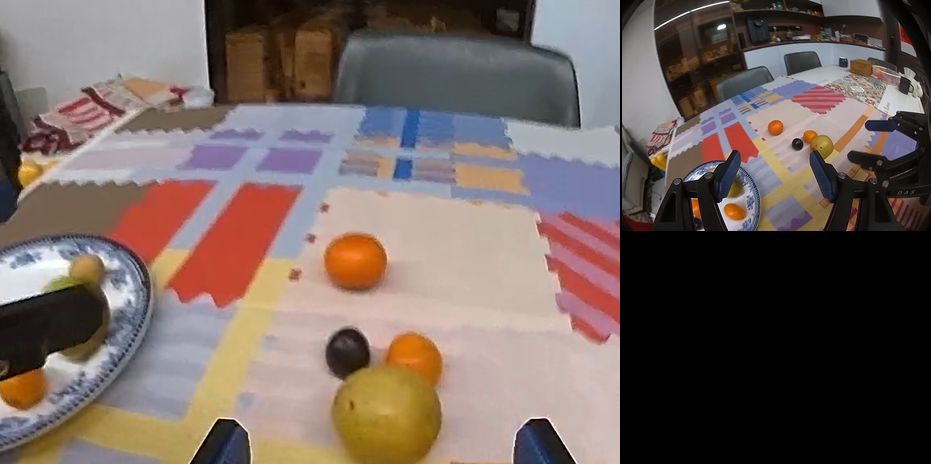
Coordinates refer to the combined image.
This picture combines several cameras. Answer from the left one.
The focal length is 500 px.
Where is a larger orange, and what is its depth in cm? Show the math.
Location: (357, 260)
Endpoints: (323, 262), (387, 262)
Apparent size = 387 - 323 = 64 px
True size ≈ 4.1 cm
Distance = focal length · true size / apparent size = 500 · 4.1 / 64 = 32.0 cm
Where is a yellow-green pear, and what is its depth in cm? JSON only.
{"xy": [387, 420], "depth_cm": 20.3}
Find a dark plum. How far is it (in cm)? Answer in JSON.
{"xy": [348, 351], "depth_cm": 26.2}
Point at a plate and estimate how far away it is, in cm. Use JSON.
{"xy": [132, 301], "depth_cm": 29.5}
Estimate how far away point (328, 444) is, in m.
0.237
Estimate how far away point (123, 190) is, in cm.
44.6
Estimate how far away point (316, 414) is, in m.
0.251
